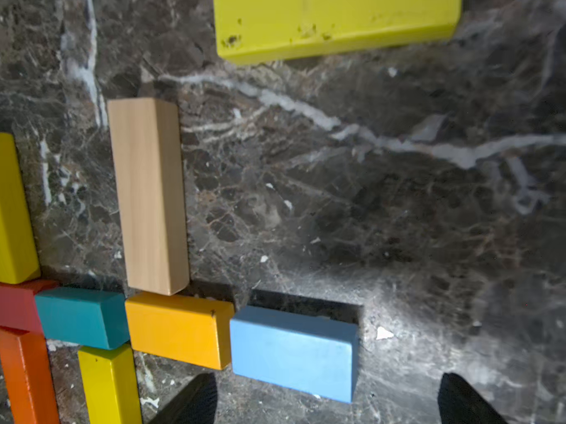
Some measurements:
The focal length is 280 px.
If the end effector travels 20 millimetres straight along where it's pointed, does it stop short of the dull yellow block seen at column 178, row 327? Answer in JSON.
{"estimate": true}
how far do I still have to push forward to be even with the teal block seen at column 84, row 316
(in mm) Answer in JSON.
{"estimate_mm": 63}
